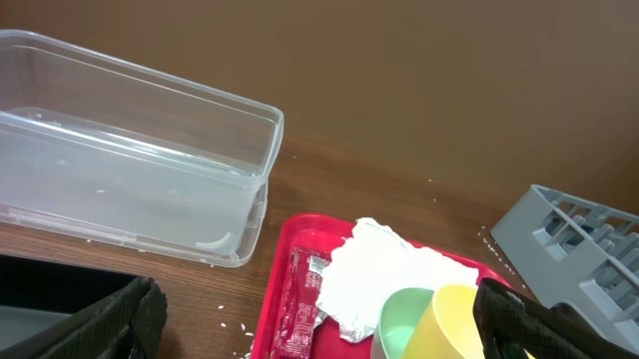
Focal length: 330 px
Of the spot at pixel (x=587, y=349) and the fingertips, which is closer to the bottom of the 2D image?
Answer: the spot at pixel (x=587, y=349)
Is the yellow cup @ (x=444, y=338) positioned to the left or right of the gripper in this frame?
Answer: right
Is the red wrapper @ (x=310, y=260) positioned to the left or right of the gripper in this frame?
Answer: left
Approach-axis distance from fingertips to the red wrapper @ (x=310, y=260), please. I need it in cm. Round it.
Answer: approximately 19 centimeters
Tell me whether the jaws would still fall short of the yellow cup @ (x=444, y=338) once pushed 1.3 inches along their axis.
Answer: yes
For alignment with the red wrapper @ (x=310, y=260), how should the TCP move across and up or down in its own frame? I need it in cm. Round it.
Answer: 1 centimeter to the left, 15 centimeters down
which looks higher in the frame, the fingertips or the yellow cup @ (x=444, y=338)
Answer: the fingertips
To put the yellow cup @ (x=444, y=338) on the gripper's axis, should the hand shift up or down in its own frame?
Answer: down
